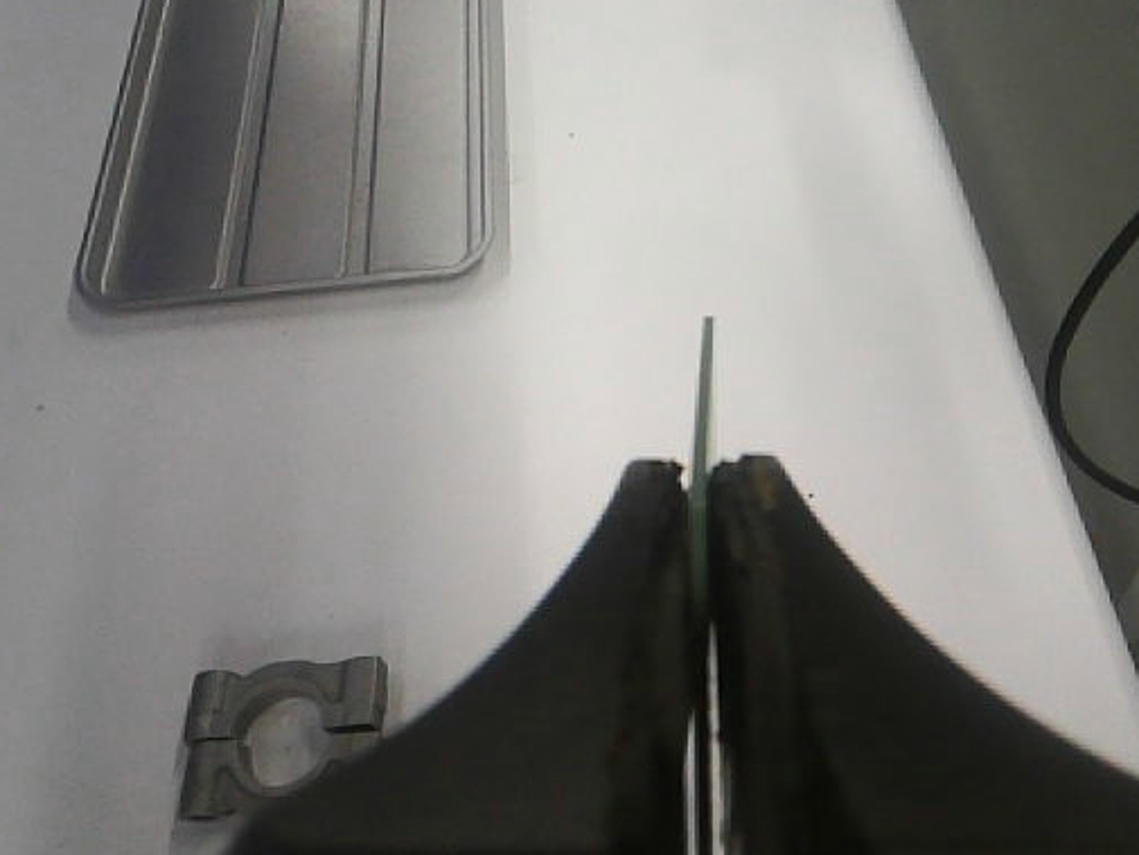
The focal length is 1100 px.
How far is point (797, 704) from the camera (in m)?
0.075
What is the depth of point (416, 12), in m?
0.484
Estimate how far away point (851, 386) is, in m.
0.378
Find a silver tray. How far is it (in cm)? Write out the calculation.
Position in the image: (301, 122)
Endpoints: (121, 91), (486, 88)
Size in pixels = √((486 - 121)² + (91 - 88)²) = 365 px
Actual size ≈ 14.4 cm
Depth = focal length · actual size / size in pixels = 1100 · 14.4 / 365 = 43.4 cm
